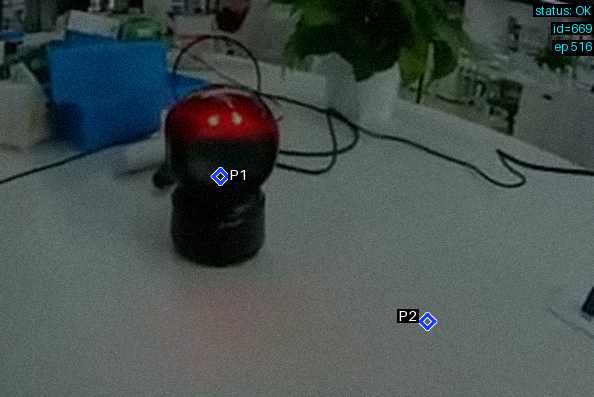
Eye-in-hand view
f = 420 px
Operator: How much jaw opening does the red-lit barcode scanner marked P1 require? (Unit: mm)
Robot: 75 millimeters
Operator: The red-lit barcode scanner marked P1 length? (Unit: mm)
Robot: 139 millimeters
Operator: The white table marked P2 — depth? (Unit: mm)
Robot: 289 millimeters
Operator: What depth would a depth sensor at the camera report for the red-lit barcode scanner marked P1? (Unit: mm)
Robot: 310 millimeters
